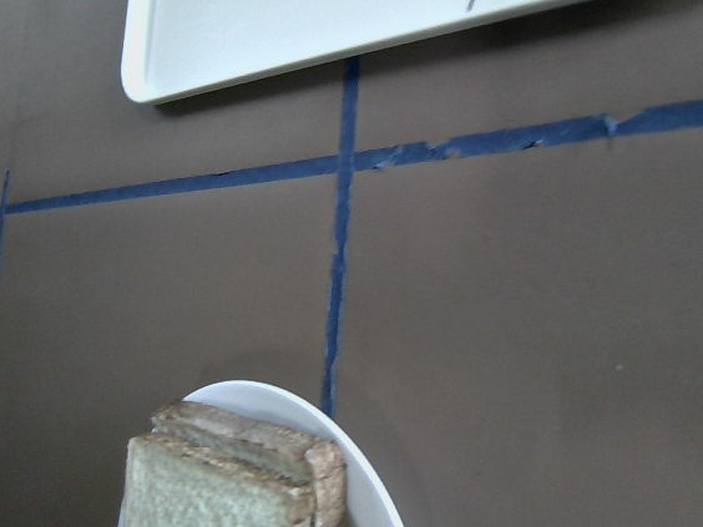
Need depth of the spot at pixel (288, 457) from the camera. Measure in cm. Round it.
Approximately 24cm.
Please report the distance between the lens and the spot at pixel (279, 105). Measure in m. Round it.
Roughly 0.34m.
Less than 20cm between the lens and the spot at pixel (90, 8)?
Nope
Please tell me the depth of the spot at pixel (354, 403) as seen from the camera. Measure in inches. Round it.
The camera is 11in from the spot at pixel (354, 403).
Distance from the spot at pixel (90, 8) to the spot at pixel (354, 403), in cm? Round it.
Roughly 41cm in a straight line.
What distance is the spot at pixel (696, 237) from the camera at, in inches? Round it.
Somewhere near 8in.
